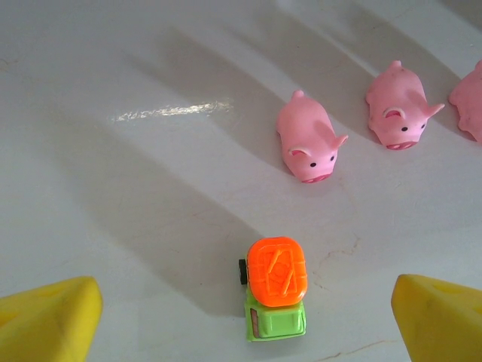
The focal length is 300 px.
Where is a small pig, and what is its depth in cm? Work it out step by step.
Location: (401, 112)
Edge pixels: (372, 83), (422, 132)
Apparent size = sqrt((422 - 372)^2 + (132 - 83)^2) = 70 px
Actual size: about 4.0 cm
Distance from the camera = focal length * actual size / apparent size = 300 * 4.0 / 70 = 17.1 cm
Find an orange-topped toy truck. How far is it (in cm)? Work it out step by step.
Location: (273, 273)
Edge pixels: (268, 238), (281, 339)
Apparent size = sqrt((281 - 268)^2 + (339 - 238)^2) = 102 px
Actual size: about 4.4 cm
Distance from the camera = focal length * actual size / apparent size = 300 * 4.4 / 102 = 12.9 cm
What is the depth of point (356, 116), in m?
0.187
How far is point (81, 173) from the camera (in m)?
0.170
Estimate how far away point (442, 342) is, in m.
0.072
